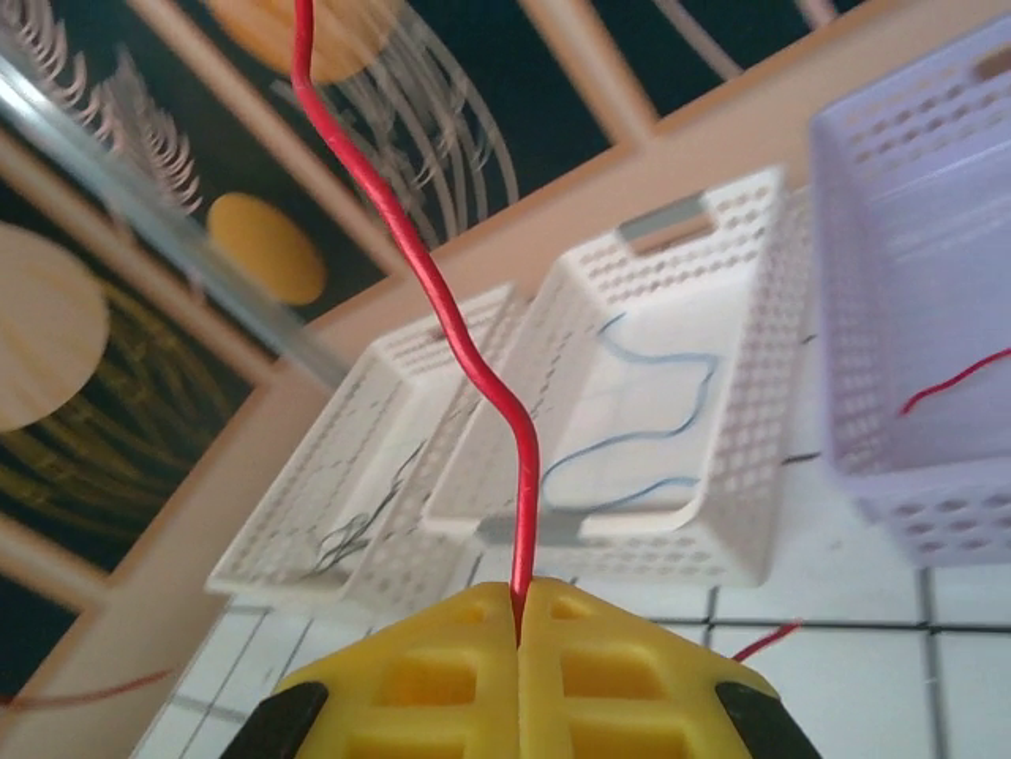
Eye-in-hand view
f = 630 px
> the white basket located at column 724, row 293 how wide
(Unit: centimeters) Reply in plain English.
The width across the white basket located at column 724, row 293 works out to 21.2 cm.
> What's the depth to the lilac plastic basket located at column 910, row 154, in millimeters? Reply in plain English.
From the lens, the lilac plastic basket located at column 910, row 154 is about 434 mm away.
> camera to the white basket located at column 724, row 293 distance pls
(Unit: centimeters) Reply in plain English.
Along the camera's viewing axis, the white basket located at column 724, row 293 is 50.2 cm out.
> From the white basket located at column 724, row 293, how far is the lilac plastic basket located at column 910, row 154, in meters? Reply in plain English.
Going straight from the white basket located at column 724, row 293 to the lilac plastic basket located at column 910, row 154 covers 0.155 m.
